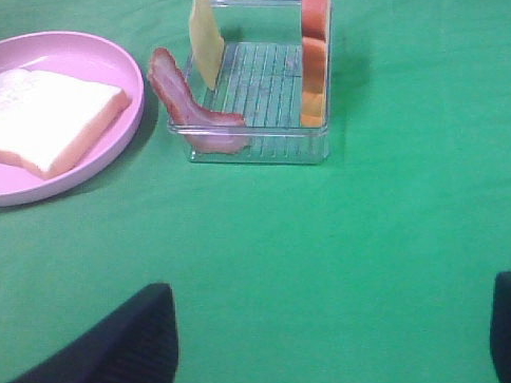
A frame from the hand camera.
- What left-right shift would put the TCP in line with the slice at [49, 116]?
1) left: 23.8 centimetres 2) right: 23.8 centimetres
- 1
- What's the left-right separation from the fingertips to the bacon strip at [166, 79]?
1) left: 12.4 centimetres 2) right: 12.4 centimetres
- 1
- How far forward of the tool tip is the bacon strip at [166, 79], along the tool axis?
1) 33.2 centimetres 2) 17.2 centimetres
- 1
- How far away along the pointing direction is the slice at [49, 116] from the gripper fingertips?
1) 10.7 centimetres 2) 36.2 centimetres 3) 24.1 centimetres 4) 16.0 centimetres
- 2
